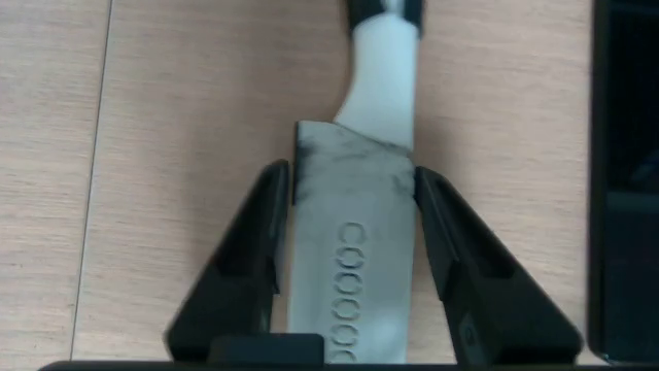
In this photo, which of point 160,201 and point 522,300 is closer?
point 522,300

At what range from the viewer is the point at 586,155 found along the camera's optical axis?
0.160 m

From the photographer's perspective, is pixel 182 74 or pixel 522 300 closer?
pixel 522 300

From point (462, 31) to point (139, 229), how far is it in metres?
0.174

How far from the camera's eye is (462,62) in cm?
16.0

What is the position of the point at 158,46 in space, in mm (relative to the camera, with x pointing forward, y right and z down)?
(151, -76, -62)

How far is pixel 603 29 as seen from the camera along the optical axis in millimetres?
156

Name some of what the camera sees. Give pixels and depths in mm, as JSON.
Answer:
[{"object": "blade", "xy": [355, 268], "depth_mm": 119}]

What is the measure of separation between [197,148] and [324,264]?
77 millimetres

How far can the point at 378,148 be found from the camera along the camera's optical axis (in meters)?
0.124

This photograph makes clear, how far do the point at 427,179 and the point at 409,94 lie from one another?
0.118 ft

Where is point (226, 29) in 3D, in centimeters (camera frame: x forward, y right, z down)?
(15.4, -4.6, -7.2)

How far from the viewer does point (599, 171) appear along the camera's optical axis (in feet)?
0.506

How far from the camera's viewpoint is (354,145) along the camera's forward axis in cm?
12.3

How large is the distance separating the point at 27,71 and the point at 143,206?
78 millimetres

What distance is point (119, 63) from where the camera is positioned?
0.488 ft

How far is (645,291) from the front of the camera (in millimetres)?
150

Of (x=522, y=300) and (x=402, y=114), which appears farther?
(x=402, y=114)
